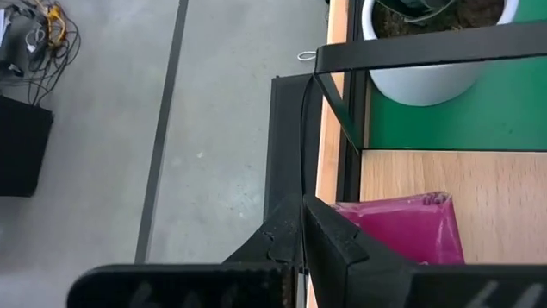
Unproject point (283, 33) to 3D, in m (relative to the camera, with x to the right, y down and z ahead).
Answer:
(0.049, -0.570, 1.319)

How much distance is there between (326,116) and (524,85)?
0.160 meters

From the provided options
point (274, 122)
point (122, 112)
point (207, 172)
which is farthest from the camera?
point (122, 112)

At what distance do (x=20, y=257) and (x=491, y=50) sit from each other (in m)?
2.428

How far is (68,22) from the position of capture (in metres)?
2.087

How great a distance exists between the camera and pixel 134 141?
61.16 inches

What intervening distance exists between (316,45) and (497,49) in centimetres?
125.2

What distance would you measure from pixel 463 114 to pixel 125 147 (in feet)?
5.464

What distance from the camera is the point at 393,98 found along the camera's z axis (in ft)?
0.829

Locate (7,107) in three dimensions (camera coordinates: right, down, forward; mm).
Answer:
(-1586, -277, 1662)

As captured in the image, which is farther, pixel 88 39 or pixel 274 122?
pixel 88 39

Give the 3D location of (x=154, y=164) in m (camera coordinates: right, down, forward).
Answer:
(-0.622, 0.054, 1.461)

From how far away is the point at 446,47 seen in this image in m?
0.083

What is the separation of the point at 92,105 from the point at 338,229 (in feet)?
6.812

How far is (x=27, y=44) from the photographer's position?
83.83 inches

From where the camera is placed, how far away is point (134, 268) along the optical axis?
3.5 centimetres

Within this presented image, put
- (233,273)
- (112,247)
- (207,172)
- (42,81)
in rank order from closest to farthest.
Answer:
(233,273) → (207,172) → (112,247) → (42,81)

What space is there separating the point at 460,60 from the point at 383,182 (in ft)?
0.442

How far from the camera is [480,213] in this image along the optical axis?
0.179 meters

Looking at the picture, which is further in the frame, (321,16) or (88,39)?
(88,39)

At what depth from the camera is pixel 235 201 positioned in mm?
1229

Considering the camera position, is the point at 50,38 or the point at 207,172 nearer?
the point at 207,172

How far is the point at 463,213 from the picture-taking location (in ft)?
0.599
